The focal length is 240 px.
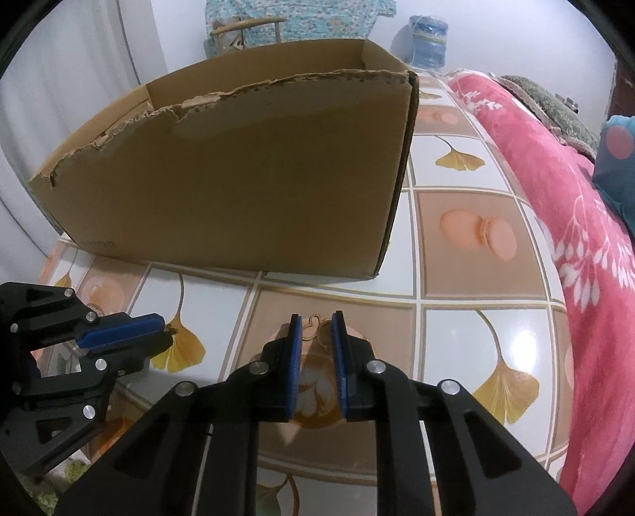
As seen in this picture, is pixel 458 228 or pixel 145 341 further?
pixel 458 228

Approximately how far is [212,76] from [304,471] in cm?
37.3

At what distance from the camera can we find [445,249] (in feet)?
0.474

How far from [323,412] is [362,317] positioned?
5.6 cm

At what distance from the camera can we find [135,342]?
0.103 meters

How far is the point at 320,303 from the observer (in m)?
0.139

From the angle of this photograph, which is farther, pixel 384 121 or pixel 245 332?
pixel 245 332

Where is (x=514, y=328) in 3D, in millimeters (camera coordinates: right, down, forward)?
(118, 39, 103)

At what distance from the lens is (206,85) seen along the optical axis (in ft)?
0.734

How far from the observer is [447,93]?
0.297 meters

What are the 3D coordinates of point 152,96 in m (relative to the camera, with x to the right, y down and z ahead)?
(-0.228, -0.234, 0.226)

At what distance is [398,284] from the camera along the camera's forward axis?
0.459 ft

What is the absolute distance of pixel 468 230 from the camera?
0.482ft

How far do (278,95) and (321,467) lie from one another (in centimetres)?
15.2

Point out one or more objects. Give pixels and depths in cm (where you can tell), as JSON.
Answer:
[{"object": "pink floral blanket", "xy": [576, 222]}, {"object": "water jug", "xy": [429, 40]}, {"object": "chair", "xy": [245, 31]}, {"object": "tabletop", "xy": [476, 329], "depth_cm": 11.2}]

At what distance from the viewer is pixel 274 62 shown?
0.201 metres

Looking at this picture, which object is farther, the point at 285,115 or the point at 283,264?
the point at 283,264

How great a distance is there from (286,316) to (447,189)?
159mm
